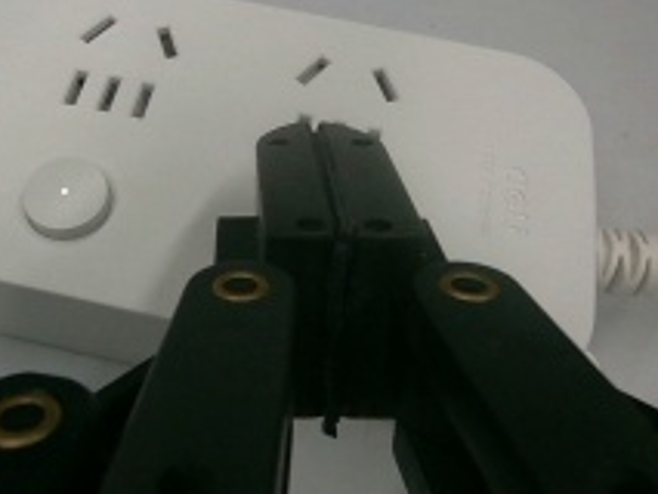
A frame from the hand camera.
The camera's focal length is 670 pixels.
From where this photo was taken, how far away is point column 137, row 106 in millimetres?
approximately 119 millimeters

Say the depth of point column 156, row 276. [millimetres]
approximately 105 millimeters

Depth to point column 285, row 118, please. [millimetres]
approximately 121 millimeters

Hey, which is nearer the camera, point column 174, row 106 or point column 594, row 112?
point column 174, row 106

